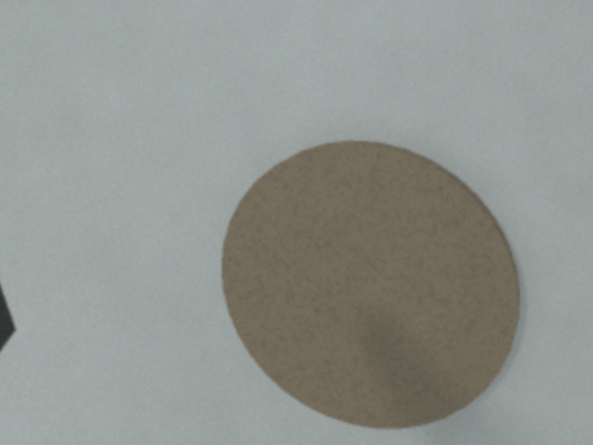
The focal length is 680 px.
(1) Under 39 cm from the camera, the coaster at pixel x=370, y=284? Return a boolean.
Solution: True
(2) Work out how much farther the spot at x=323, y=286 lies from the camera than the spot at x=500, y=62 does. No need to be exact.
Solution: 3 cm
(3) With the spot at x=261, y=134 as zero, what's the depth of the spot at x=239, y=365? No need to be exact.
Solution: 3 cm
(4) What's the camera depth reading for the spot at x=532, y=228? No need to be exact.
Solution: 17 cm
